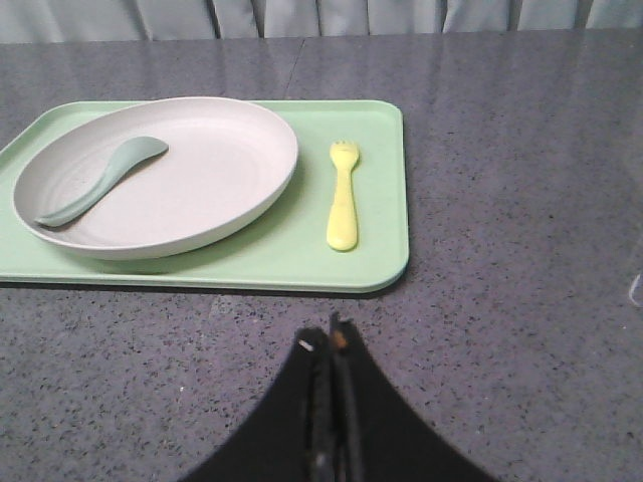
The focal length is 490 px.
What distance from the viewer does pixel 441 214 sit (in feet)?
1.253

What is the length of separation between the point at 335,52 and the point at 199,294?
0.444 metres

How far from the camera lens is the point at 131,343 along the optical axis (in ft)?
0.992

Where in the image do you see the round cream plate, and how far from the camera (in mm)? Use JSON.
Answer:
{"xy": [212, 192], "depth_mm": 417}

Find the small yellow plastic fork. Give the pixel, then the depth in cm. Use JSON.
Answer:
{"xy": [342, 196], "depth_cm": 39.3}

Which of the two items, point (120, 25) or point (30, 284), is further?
point (120, 25)

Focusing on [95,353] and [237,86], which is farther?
[237,86]

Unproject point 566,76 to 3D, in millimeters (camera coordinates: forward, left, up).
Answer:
(557, -276, 170)

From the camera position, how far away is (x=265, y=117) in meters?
0.462

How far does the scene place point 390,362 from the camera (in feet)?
0.922

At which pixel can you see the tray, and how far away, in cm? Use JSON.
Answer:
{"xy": [372, 242], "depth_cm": 35.7}

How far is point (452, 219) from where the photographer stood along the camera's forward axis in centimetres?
37.6

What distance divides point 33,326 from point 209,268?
11.4 centimetres

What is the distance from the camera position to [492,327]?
0.295 meters

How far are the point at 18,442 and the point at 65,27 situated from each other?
68.2cm

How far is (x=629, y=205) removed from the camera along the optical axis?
1.231ft

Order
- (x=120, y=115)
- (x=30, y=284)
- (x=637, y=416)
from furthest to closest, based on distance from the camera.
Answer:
1. (x=120, y=115)
2. (x=30, y=284)
3. (x=637, y=416)

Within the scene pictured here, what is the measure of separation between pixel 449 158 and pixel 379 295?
0.179 m

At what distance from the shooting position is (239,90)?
0.585 meters

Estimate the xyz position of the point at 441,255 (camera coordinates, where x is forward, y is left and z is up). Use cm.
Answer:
(34.6, -8.6, -1.8)
